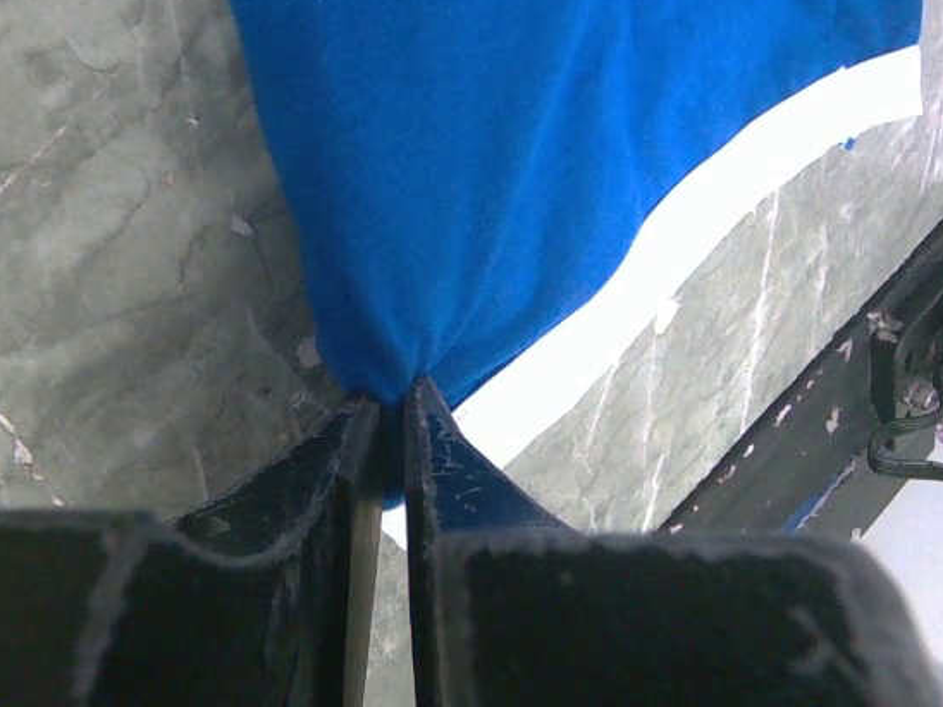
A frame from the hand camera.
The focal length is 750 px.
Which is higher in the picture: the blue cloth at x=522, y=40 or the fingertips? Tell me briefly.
In the picture, the blue cloth at x=522, y=40 appears higher than the fingertips.

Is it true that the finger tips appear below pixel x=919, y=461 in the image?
No.

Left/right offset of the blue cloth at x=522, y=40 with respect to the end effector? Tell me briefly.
2.5 cm right, roughly.

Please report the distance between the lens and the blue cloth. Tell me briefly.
About 14.1 cm from the camera.

